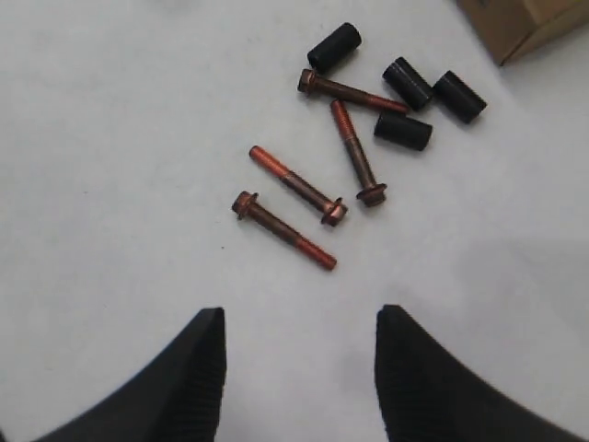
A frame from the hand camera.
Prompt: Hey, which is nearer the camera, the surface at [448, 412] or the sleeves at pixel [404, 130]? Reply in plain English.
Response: For the surface at [448, 412] versus the sleeves at pixel [404, 130], closer to the camera is the surface at [448, 412].

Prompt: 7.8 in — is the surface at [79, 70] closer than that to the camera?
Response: No

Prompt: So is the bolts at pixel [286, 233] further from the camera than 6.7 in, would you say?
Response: Yes

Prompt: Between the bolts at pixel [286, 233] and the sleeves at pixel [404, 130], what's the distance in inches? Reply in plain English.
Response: From the bolts at pixel [286, 233] to the sleeves at pixel [404, 130] it is 3.9 in.

